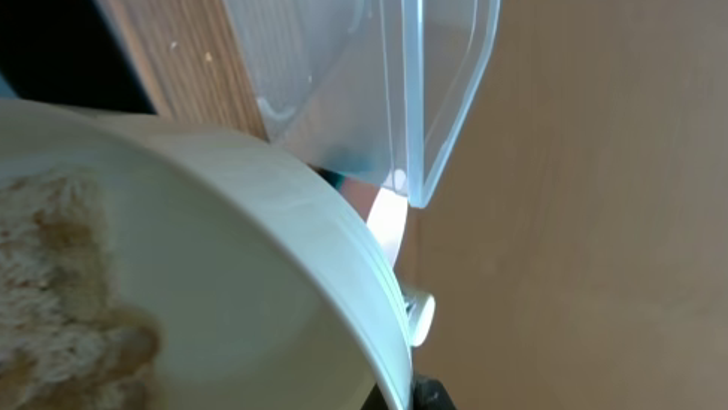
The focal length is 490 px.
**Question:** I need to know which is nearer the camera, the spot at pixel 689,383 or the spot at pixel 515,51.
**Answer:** the spot at pixel 515,51

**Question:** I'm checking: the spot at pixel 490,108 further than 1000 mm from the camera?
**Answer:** no

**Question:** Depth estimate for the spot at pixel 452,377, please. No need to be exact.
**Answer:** 1129 mm

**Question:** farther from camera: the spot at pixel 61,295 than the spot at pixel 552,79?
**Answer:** no

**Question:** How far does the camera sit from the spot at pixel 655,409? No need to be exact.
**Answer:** 913 mm

